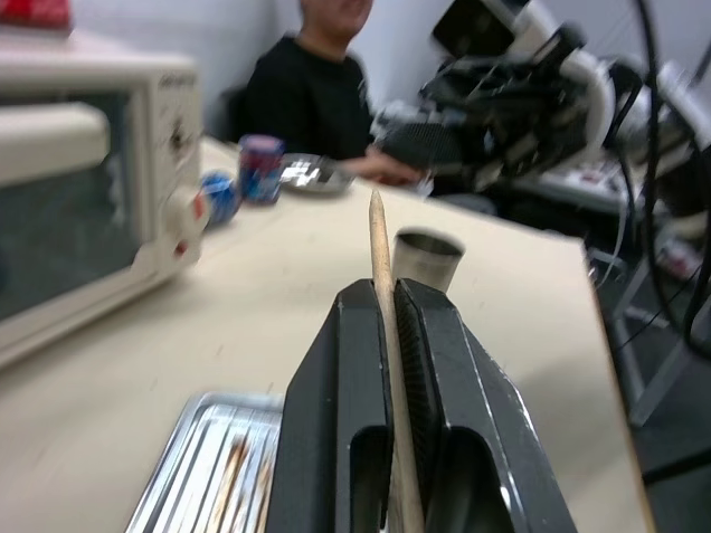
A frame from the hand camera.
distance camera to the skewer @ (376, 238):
12.1cm
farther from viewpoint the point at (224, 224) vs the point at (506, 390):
the point at (224, 224)
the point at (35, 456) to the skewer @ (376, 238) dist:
23.8cm
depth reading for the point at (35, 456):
23.4cm
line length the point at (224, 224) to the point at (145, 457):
33.1cm
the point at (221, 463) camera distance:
24.6cm
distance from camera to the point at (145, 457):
24.3cm
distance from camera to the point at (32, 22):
30.7cm
